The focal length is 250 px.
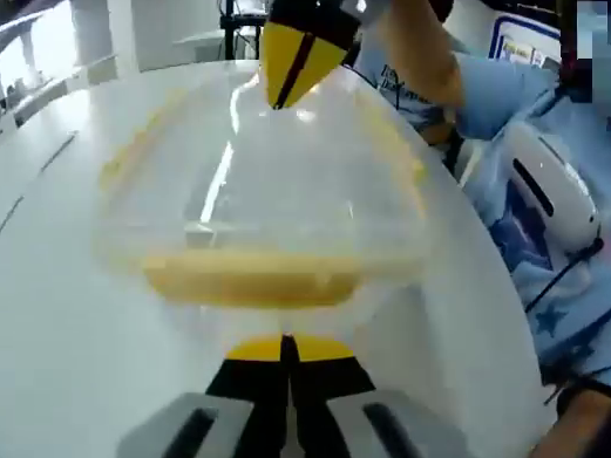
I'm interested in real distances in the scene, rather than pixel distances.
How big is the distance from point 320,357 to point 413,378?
0.095 m

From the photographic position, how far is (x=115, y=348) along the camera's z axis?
10.9 cm

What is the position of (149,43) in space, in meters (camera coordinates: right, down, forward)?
(-2.289, -2.798, 2.366)

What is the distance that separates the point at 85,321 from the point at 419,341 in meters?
0.236

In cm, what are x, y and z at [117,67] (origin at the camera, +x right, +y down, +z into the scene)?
(-268.6, -235.8, 221.9)

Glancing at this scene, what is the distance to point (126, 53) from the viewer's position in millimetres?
2172

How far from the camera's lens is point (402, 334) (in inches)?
5.95

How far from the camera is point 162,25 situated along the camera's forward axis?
89.01 inches

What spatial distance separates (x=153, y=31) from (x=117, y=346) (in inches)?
167.96

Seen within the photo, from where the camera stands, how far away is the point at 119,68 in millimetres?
2241

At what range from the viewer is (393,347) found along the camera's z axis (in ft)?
0.472

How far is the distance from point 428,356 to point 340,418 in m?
0.128

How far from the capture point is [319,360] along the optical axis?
0.259 ft

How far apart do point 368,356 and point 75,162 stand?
0.429m

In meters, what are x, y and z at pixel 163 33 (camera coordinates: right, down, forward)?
(-2.072, -2.959, 2.371)

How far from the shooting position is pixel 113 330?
4.61 inches

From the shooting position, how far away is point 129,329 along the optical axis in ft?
0.399
